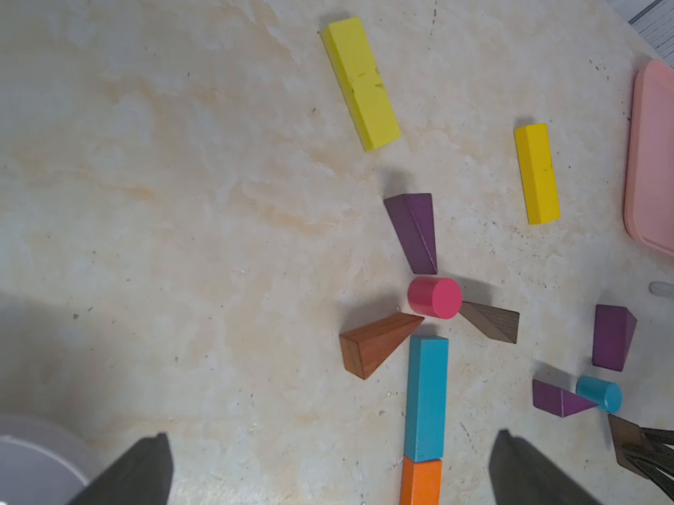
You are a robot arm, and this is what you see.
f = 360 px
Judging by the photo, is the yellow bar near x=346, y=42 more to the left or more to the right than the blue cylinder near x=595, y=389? left
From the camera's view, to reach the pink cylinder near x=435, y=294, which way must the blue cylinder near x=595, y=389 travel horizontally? left
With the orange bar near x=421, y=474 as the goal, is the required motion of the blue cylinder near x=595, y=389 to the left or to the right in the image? left
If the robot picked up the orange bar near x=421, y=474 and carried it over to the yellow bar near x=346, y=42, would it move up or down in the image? up
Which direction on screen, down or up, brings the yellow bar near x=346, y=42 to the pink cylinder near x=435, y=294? down
